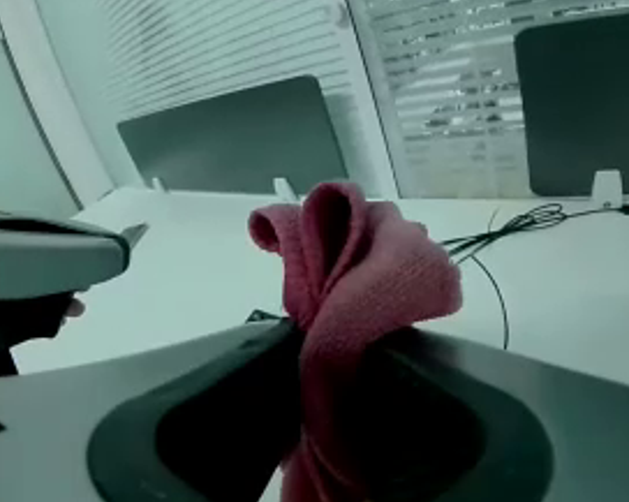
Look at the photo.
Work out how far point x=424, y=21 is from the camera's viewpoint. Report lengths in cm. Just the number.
40.4
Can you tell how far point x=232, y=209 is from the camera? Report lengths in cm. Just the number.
78.7
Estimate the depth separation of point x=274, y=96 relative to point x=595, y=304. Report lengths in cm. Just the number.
26.0
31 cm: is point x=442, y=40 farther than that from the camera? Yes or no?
yes
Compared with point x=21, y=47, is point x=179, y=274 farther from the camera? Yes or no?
no
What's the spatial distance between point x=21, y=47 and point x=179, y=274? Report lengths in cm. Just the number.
203.6
